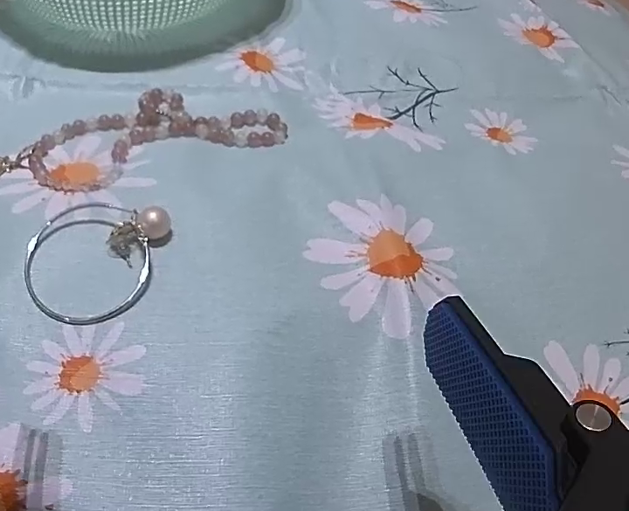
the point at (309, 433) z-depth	0.15 meters
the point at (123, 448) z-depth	0.14 meters
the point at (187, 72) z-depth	0.27 meters
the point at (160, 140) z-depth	0.23 meters
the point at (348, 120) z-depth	0.26 meters
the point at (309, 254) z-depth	0.20 meters
